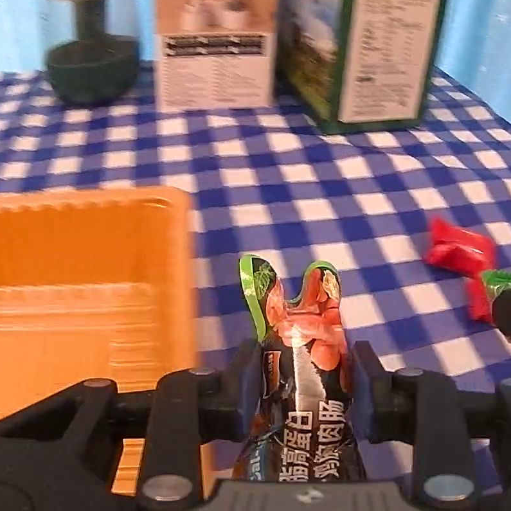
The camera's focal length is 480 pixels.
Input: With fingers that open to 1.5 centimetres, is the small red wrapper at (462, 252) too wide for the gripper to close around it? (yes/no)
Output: yes
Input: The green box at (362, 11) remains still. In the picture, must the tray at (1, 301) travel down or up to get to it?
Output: up
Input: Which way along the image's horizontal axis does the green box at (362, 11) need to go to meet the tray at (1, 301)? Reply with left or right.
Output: left
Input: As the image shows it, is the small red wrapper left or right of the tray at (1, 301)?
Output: right
